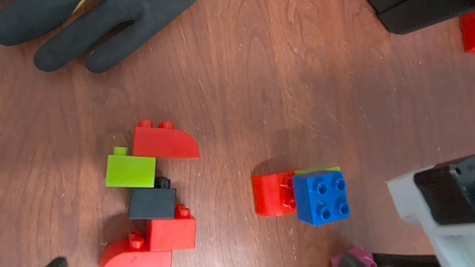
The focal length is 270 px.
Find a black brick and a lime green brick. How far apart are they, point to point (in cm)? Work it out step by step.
Black brick: at (151, 203), depth ≈ 18.5 cm
Lime green brick: at (130, 172), depth ≈ 18.2 cm
Gap across the image ≈ 2.5 cm
Depth gap = 18.5 − 18.2 = 0.3 cm
Distance = √(gap across the image² + depth gap²) = √(2.5² + 0.3²) = 2.5 cm
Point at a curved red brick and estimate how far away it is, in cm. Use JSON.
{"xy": [166, 144], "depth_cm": 19.3}
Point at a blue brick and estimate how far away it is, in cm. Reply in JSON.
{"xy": [321, 197], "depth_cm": 19.3}
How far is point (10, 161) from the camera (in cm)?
18.9
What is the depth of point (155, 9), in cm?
20.8
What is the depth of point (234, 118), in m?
0.246
